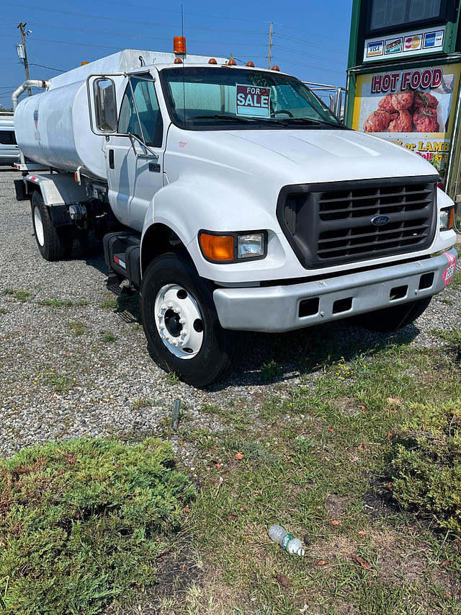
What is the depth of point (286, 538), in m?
2.629
